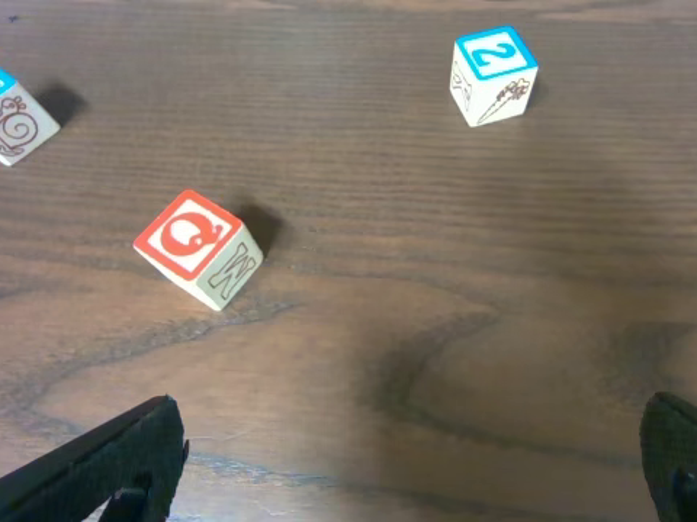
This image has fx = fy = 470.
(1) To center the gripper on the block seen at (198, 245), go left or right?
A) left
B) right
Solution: A
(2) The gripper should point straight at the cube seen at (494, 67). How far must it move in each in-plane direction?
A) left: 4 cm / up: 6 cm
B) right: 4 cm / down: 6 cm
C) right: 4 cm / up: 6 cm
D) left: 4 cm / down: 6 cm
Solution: C
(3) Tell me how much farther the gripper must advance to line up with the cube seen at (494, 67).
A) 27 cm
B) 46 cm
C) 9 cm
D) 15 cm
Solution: D
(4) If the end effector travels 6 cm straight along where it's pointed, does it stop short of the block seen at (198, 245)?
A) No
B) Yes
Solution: B
